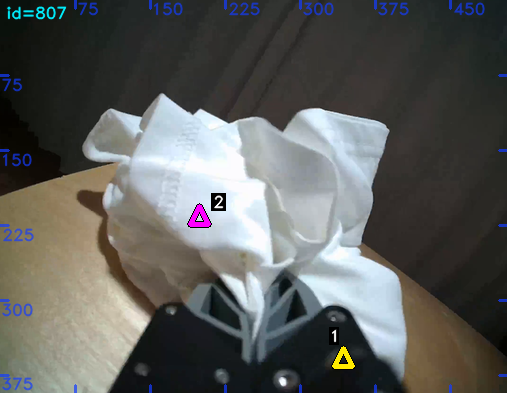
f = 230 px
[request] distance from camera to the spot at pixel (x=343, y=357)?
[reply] 5.6 centimeters.
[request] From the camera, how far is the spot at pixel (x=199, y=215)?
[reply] 9.9 centimeters.
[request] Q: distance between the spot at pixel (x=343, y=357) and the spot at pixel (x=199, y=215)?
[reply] 7.3 centimeters.
